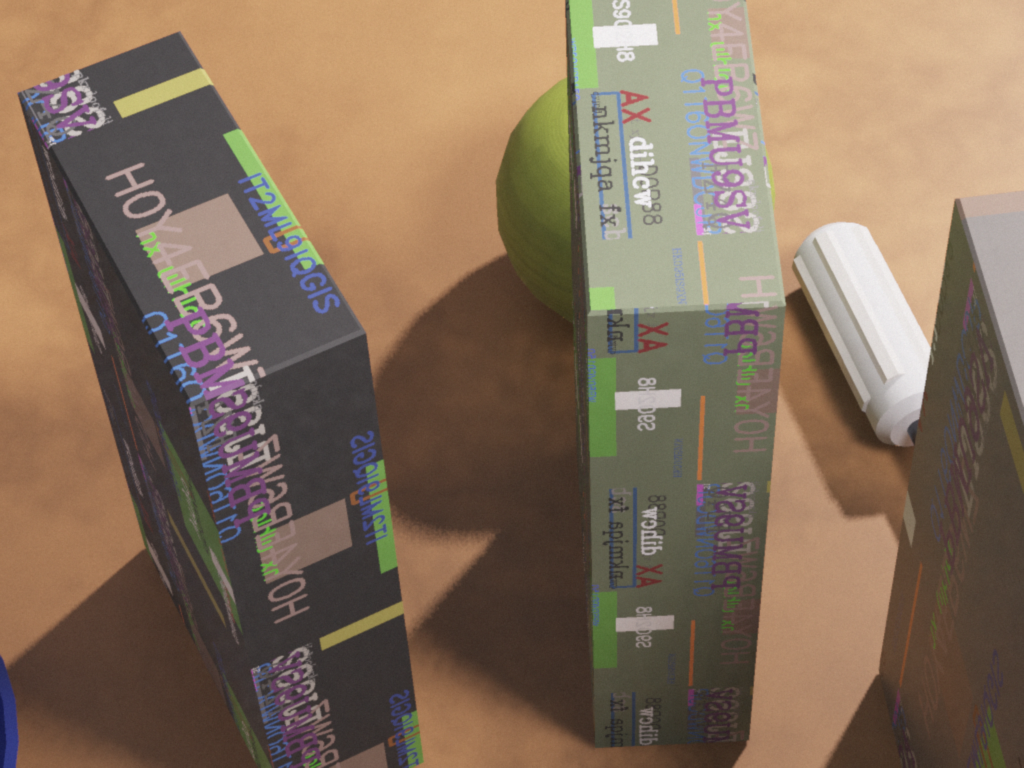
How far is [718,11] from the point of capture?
54.0cm

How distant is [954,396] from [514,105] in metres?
0.282

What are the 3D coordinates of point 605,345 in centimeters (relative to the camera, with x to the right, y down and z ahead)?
(1.9, -0.8, 50.0)

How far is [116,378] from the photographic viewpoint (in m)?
0.577

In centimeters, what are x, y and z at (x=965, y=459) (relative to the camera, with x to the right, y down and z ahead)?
(9.4, 1.6, 51.5)

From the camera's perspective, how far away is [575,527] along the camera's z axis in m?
0.676

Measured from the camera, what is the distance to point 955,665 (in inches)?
21.61

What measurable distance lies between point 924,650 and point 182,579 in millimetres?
183

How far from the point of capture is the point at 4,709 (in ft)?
2.007

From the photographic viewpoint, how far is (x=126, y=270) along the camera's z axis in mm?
502

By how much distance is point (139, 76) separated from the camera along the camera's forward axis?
53.4 cm

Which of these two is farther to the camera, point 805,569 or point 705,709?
point 805,569

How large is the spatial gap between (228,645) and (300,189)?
0.206 meters

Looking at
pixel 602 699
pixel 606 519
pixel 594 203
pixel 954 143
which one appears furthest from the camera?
pixel 954 143

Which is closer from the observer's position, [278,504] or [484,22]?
[278,504]

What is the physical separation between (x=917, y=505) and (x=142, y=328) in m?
0.185

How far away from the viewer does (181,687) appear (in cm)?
65.0

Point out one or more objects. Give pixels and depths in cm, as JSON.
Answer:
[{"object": "box", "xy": [671, 361], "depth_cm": 50.5}]
